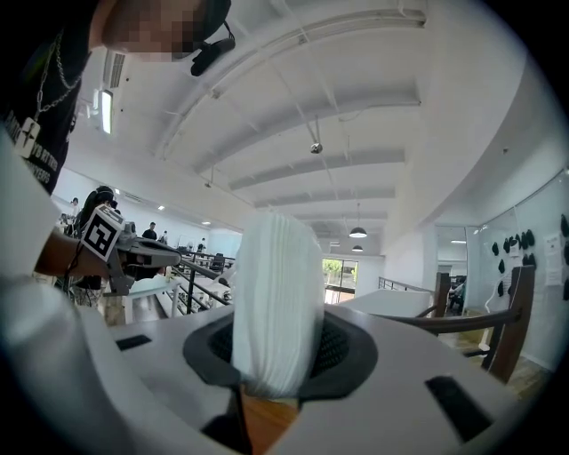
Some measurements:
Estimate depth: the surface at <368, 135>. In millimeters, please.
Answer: about 2025 millimeters
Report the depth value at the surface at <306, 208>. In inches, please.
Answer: about 219.0 inches
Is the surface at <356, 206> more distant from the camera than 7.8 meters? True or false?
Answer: false
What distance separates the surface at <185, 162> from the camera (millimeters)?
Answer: about 3317 millimeters
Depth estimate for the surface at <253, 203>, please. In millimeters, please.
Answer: about 6039 millimeters
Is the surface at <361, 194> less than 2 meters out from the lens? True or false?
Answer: false
